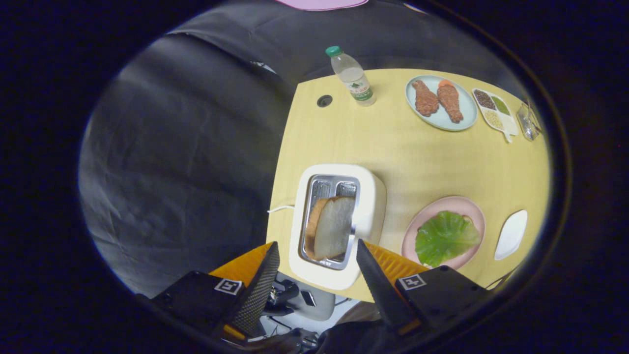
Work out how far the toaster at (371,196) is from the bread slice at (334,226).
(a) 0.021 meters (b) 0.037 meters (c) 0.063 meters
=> (c)
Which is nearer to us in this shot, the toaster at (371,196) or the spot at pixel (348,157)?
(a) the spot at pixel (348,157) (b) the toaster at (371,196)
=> (b)
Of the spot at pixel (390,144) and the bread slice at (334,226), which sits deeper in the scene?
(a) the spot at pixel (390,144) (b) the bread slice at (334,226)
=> (a)
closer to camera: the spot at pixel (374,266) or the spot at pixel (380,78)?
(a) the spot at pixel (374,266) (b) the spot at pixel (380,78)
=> (a)
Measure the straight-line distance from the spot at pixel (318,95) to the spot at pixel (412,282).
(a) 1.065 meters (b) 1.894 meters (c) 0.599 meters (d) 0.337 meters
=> (c)
